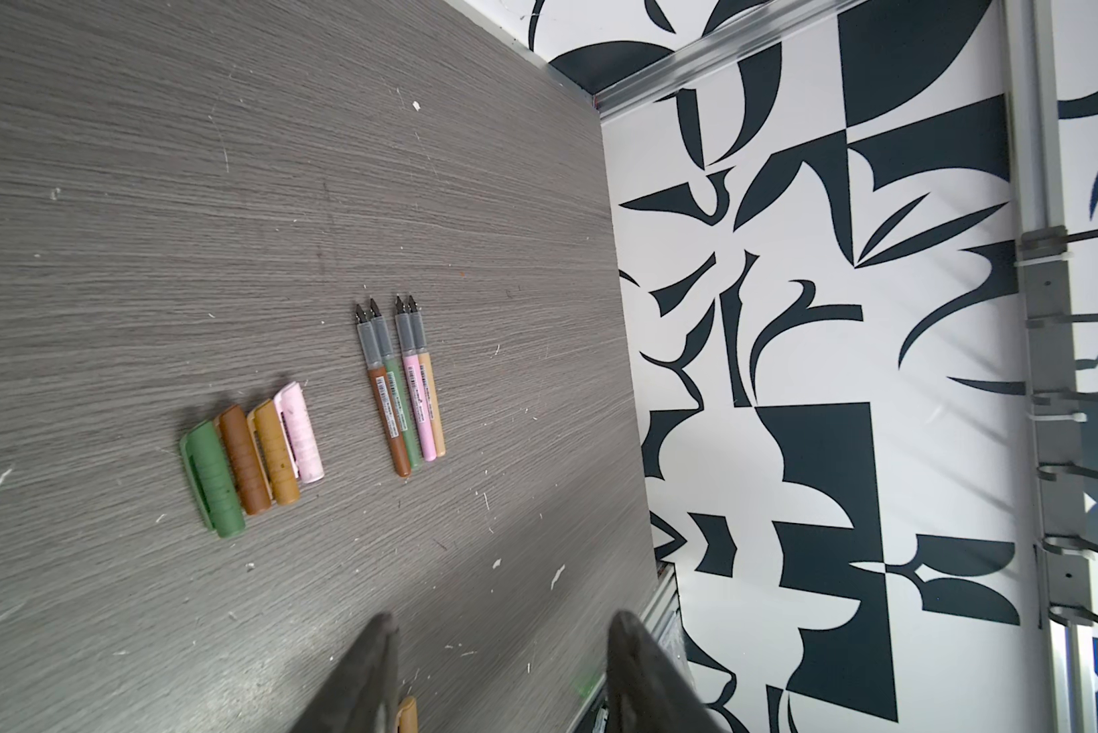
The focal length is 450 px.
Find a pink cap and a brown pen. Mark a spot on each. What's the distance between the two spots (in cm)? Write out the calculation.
Pink cap: at (289, 400), depth ≈ 27.1 cm
Brown pen: at (378, 375), depth ≈ 32.5 cm
Gap across the image ≈ 4.2 cm
Depth gap = 32.5 − 27.1 = 5.4 cm
Straight-line distance = √(gap across the image² + depth gap²) = √(4.2² + 5.4²) = 6.8 cm
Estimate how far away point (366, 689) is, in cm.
7.4
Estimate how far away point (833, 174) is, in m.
0.581
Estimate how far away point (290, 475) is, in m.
0.267
